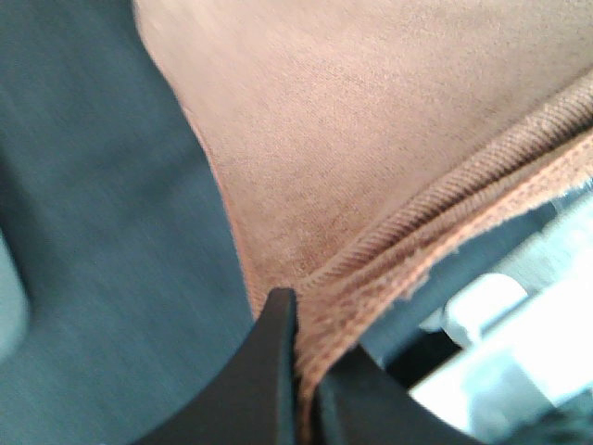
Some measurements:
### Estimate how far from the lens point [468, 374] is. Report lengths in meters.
0.591

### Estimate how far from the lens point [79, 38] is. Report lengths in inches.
15.3

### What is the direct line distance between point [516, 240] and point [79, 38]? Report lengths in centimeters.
42.8

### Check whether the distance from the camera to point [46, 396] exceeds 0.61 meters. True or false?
false

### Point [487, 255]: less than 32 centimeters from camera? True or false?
false

